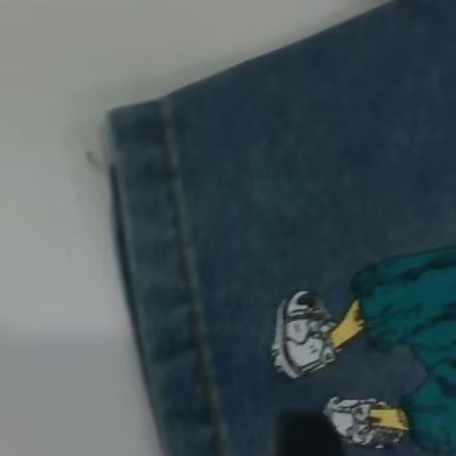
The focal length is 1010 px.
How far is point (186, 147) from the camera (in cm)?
29.4
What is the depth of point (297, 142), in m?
0.298
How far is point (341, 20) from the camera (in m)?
0.313
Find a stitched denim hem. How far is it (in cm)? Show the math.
Pixel: (148, 191)
Opposite edges: (143, 368), (208, 355)
Apparent size = sqrt((208 - 143)**2 + (368 - 355)**2) = 66 px
Physical size ~ 1.9 cm
Distance = focal length * physical size / apparent size = 1010 * 1.9 / 66 = 29.1 cm
